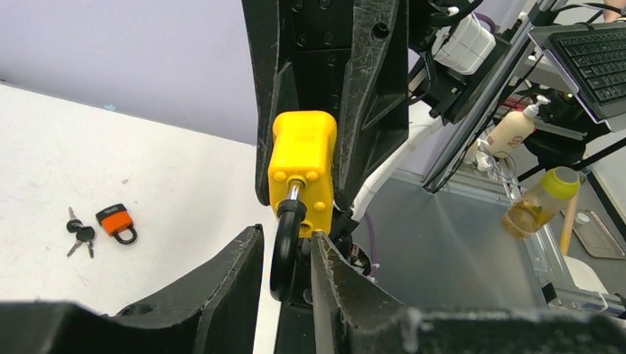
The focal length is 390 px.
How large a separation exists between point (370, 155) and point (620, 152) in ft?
9.428

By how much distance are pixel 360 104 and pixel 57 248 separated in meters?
0.594

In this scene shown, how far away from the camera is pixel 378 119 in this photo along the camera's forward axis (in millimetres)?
200

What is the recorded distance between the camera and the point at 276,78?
7.57 inches

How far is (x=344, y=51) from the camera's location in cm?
21.0

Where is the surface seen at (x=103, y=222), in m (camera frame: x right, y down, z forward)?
(-0.335, 0.073, 0.607)

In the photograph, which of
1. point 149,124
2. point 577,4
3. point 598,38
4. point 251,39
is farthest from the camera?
point 149,124

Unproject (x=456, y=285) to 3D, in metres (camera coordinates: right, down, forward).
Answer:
(0.269, 0.205, 0.735)

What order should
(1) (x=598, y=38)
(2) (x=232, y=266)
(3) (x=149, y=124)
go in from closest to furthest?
(2) (x=232, y=266) → (1) (x=598, y=38) → (3) (x=149, y=124)

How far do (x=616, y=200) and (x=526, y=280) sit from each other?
2113 mm

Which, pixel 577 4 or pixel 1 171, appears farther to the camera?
pixel 1 171

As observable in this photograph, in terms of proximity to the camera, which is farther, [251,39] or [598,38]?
[598,38]

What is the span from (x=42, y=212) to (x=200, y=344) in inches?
27.33

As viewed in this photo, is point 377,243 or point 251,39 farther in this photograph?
point 377,243

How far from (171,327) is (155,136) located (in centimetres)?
80.9

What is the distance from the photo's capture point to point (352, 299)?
80 millimetres

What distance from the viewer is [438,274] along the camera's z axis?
741 millimetres

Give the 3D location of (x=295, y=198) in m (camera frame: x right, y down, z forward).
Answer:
(-0.007, 0.008, 0.146)

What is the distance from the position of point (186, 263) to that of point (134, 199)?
0.161 m

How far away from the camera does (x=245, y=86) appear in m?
0.810

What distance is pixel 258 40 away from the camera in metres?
0.196

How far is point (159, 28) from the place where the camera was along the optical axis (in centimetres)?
74.1

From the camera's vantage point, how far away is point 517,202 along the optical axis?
0.863 m
